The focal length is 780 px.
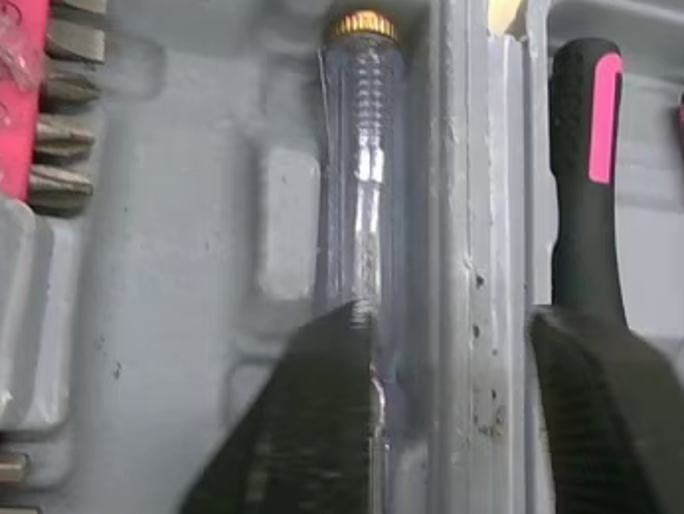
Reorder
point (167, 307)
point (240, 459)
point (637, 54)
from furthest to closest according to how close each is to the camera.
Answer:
point (637, 54) > point (167, 307) > point (240, 459)

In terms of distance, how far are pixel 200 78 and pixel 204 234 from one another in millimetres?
27

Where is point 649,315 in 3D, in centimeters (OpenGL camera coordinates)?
(5.7, -1.1, -14.0)

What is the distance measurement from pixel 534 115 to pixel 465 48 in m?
0.017

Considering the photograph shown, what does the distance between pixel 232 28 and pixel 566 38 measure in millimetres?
64

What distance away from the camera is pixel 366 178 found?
5.06 inches

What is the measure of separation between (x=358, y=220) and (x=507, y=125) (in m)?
0.031

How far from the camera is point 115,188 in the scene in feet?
0.397

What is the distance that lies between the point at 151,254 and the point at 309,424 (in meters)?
0.056

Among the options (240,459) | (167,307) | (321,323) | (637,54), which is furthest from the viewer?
(637,54)

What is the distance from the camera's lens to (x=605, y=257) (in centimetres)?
13.1

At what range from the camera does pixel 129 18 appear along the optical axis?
0.422 feet

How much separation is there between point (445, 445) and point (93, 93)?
7.4 cm

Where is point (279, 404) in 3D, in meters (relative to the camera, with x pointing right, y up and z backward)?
(-0.006, -0.015, -0.077)

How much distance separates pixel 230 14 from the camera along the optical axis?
0.134 metres

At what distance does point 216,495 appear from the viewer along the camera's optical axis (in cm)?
6.7

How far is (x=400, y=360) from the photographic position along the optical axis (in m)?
0.121

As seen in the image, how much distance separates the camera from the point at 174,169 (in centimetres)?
12.4

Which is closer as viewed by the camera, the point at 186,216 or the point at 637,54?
the point at 186,216

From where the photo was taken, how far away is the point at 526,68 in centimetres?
13.5

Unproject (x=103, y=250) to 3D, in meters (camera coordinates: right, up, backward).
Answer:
(-0.035, 0.001, -0.118)

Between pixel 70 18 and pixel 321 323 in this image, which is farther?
pixel 70 18

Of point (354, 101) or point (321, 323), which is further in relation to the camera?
point (354, 101)
